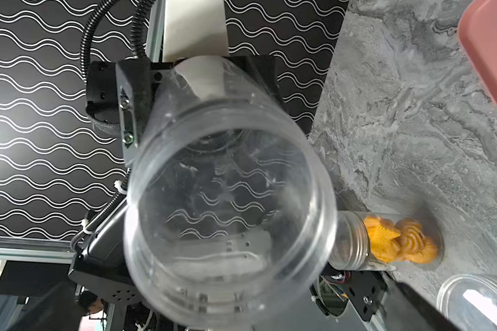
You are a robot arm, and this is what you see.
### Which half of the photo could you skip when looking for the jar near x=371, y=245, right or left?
left

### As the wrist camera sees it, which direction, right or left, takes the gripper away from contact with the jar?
left

